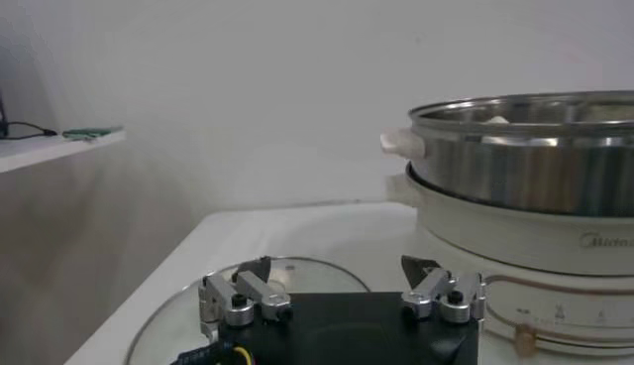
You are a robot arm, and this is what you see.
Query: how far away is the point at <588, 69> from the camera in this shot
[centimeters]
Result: That's 62.0 centimeters.
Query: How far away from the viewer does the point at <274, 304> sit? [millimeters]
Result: It's roughly 158 millimeters from the lens.
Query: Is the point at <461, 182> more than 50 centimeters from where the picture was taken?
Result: No
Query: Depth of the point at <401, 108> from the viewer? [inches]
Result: Close to 26.2 inches.
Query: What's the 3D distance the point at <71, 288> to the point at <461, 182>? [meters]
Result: Roughly 1.011 meters.
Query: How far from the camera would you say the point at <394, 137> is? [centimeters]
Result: Looks like 37.2 centimeters.
